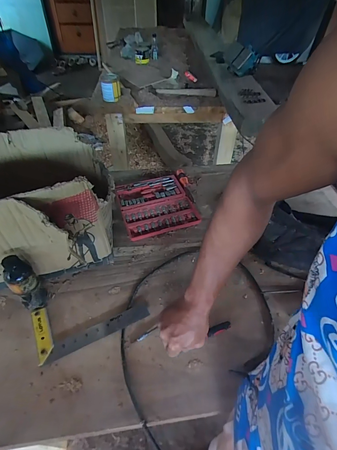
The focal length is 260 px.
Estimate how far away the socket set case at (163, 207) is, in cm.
88.8
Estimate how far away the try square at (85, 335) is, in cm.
62.2
